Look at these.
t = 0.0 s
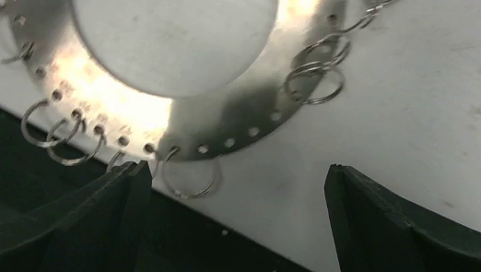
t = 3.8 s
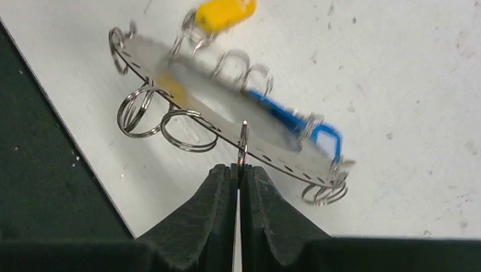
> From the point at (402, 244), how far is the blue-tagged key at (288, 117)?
Close to 24.7 centimeters.
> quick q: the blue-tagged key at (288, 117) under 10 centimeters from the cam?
no
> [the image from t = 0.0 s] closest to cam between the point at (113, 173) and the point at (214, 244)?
The point at (113, 173) is in front.
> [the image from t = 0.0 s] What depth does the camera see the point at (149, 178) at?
Its depth is about 16.8 centimeters.
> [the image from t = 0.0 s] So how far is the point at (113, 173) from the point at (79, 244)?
Straight line: 4.1 centimeters.
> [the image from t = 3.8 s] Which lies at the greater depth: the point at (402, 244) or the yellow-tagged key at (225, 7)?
The more distant is the yellow-tagged key at (225, 7).
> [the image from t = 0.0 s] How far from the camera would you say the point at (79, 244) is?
Approximately 9.0 centimeters.
